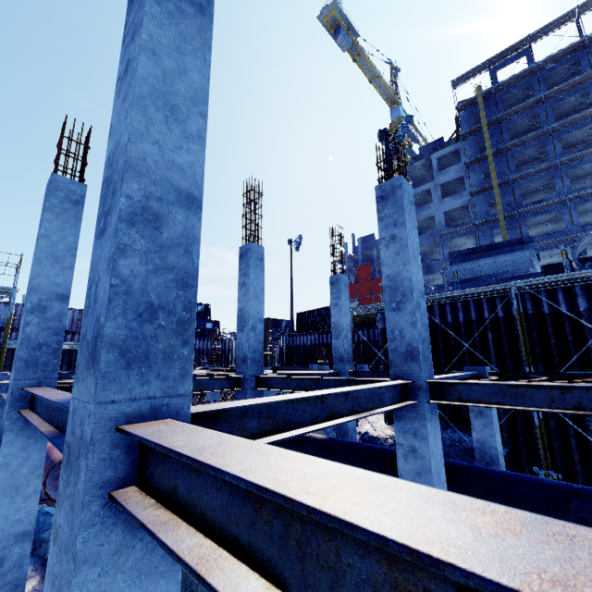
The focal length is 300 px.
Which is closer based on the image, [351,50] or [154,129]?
[154,129]

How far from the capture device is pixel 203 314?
134 feet

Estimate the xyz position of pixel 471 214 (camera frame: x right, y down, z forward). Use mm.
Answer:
(21319, -9956, 36000)

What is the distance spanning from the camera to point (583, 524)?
532cm

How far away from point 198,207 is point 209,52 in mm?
1631

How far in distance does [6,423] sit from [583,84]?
48840 millimetres

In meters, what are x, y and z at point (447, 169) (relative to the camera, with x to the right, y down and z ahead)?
(19.83, -16.56, 38.81)

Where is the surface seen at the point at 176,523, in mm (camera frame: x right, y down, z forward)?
(-556, 1054, 1374)

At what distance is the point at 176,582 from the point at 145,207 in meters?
2.49

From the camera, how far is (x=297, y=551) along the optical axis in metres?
0.94

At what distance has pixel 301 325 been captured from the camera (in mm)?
33344

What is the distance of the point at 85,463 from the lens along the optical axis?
1.67 metres

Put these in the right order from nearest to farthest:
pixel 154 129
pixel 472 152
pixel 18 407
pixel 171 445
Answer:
pixel 171 445 → pixel 154 129 → pixel 18 407 → pixel 472 152

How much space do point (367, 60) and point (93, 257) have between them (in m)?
63.9

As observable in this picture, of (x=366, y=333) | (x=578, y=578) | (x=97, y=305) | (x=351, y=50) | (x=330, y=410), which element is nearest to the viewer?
(x=578, y=578)

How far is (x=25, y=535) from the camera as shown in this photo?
4863 mm

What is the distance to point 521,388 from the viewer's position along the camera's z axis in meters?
4.53

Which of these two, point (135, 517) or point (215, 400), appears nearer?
point (135, 517)

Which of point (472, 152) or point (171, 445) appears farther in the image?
point (472, 152)

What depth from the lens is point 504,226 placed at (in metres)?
31.4

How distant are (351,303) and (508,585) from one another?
77.2 meters

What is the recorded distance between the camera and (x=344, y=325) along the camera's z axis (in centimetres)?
1266

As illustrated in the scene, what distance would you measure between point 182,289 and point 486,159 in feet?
144
